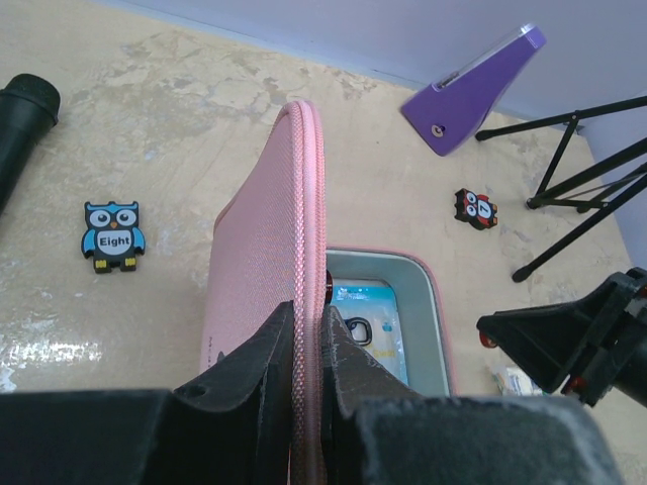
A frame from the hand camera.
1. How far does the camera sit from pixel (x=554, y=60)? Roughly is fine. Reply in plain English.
Close to 27 inches.
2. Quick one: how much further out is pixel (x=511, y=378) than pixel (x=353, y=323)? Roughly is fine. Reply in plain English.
About 3 inches further away.
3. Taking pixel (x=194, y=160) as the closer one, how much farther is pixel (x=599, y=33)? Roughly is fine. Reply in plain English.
Just about 7 inches.
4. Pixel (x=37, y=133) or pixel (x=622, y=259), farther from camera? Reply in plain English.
Looks like pixel (x=622, y=259).
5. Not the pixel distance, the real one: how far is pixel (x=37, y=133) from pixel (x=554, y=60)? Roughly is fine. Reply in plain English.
Best guess: 31 inches.
